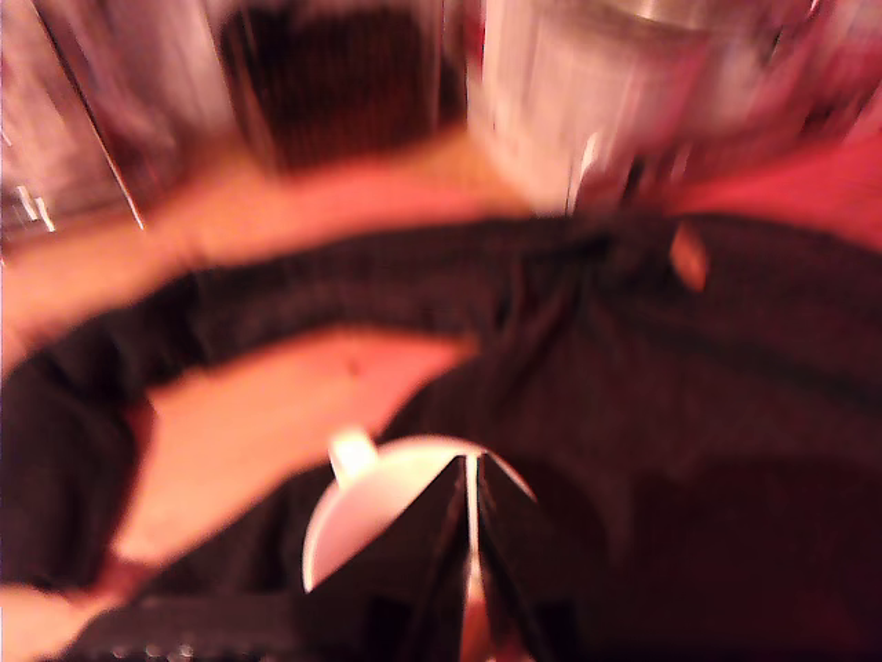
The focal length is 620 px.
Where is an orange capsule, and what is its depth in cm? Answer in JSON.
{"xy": [686, 253], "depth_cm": 35.0}
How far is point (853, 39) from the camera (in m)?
0.417
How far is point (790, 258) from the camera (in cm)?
36.5
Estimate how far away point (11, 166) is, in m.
0.362
